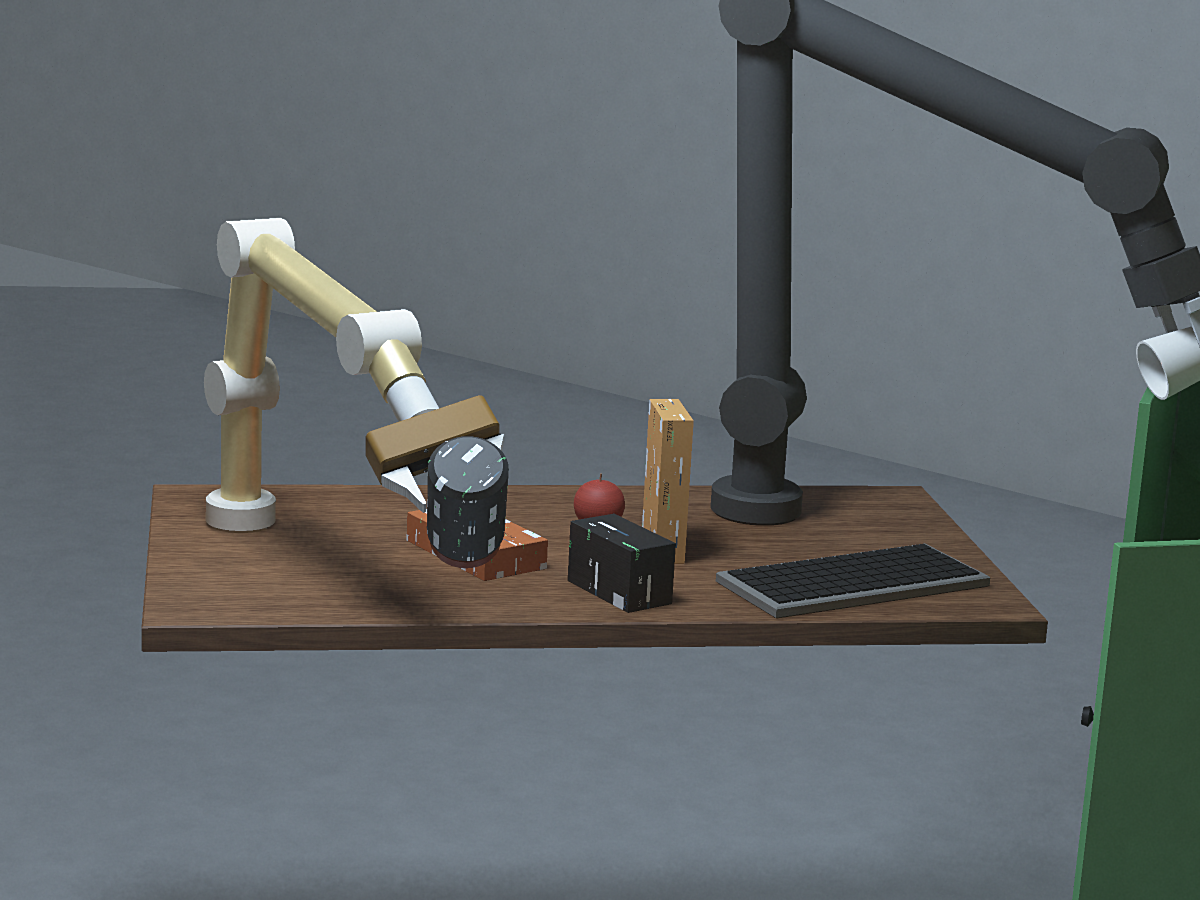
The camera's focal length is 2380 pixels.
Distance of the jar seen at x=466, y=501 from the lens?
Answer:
around 2.36 m
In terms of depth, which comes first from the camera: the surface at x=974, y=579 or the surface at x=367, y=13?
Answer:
the surface at x=974, y=579
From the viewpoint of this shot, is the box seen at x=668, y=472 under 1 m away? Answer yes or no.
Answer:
no
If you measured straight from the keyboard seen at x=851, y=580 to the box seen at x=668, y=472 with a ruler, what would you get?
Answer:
around 0.25 m
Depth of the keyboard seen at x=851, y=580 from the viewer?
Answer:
around 2.76 m
